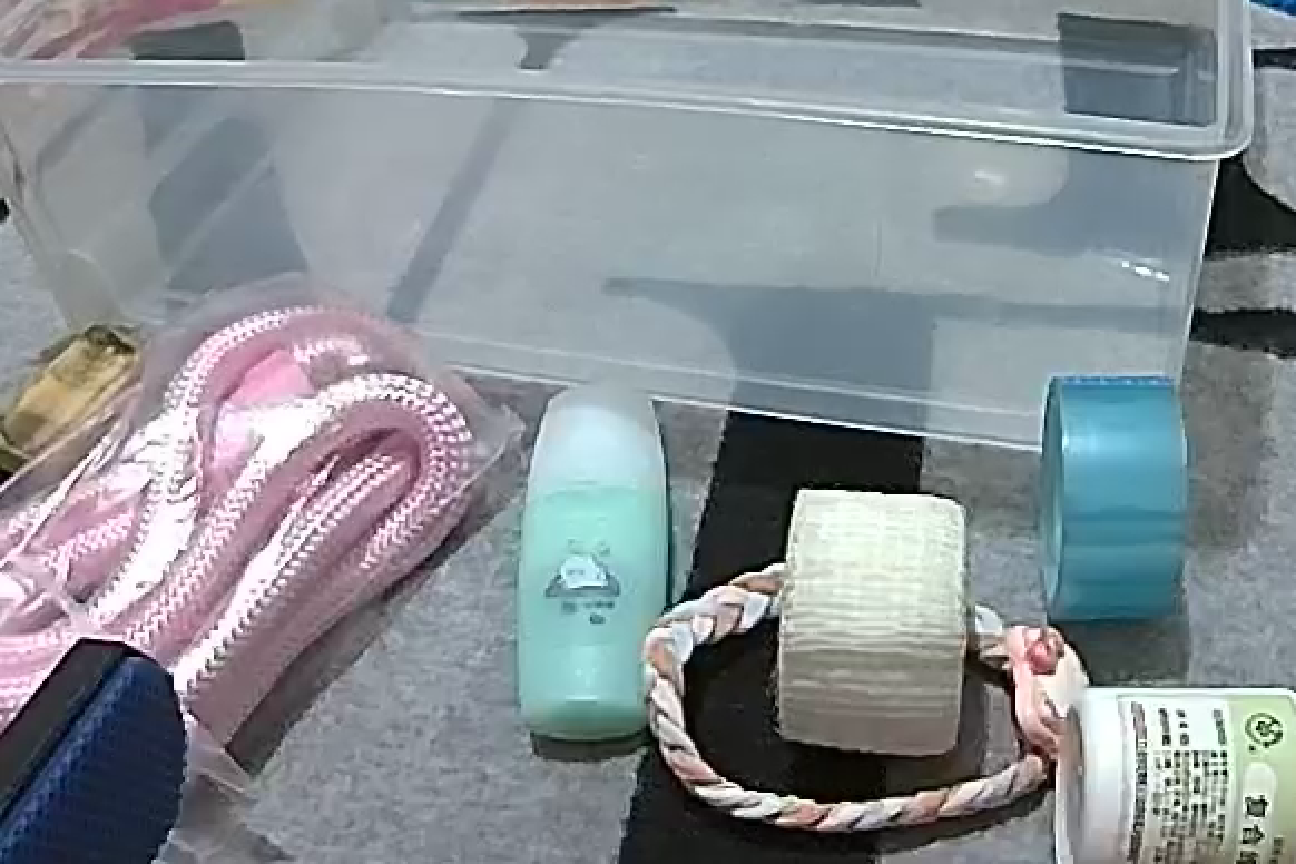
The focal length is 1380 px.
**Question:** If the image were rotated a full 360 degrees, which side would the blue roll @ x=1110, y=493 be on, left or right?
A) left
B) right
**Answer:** B

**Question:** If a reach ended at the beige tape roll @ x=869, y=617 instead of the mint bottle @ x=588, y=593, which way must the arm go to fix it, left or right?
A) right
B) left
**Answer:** B

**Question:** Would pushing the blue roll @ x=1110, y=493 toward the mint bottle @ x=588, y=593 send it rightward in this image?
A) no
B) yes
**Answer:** A

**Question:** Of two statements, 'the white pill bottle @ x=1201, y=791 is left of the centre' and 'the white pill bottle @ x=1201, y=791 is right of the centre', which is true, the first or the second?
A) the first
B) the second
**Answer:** B

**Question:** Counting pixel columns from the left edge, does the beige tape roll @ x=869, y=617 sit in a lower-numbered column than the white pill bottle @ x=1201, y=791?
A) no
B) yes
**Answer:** B

